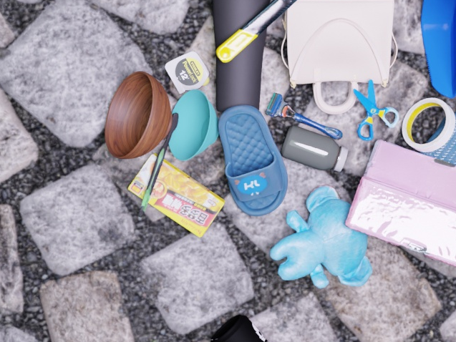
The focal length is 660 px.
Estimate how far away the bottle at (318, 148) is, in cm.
112.8
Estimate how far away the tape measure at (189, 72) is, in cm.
112.9
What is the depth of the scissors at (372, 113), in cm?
112.0
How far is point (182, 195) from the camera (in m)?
1.125
